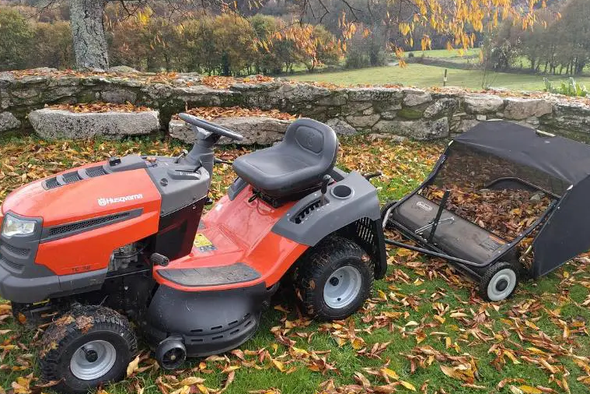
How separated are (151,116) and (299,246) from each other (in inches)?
153

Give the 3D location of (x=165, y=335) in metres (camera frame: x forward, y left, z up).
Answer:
(2.63, 0.71, -0.77)

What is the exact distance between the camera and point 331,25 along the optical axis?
10719 millimetres

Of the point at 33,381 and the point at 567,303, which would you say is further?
the point at 567,303

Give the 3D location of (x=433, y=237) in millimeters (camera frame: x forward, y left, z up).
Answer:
(4126, -1202, -348)

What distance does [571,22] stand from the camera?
35.7 ft

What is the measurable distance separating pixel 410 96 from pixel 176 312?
5.69 m

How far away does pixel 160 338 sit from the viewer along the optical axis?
263 centimetres

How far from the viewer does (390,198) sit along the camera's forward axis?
17.9ft

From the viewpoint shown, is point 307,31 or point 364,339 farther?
point 307,31

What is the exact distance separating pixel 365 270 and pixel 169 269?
131 centimetres

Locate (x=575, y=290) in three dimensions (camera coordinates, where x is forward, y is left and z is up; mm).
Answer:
(3935, -2339, -781)

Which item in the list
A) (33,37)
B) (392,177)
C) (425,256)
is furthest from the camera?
(33,37)

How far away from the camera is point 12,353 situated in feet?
9.29

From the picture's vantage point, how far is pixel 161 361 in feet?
8.43

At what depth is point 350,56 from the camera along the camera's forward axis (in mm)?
11789

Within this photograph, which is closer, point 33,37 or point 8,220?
point 8,220

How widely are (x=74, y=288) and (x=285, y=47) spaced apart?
32.3 ft

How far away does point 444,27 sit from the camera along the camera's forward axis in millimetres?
5379

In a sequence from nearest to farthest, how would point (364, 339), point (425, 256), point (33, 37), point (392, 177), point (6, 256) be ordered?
point (6, 256)
point (364, 339)
point (425, 256)
point (392, 177)
point (33, 37)

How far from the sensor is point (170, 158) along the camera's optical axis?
9.24 feet

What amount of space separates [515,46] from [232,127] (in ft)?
27.7

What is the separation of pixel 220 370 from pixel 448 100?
5935 mm
